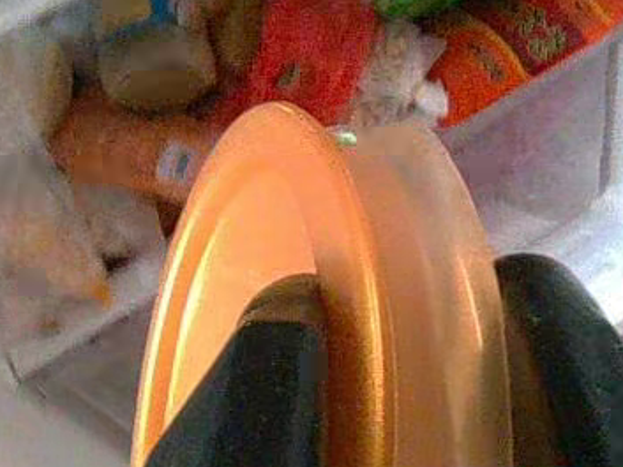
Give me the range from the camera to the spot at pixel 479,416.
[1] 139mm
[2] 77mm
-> 2
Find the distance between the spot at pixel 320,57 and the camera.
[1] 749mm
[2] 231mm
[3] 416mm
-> 3
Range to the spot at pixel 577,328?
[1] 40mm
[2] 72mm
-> 2
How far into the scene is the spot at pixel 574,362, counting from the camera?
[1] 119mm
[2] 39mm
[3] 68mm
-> 3
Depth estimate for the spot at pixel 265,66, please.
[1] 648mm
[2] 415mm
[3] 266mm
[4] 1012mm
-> 2
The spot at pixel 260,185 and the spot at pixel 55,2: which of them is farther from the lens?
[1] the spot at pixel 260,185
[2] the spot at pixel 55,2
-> 2
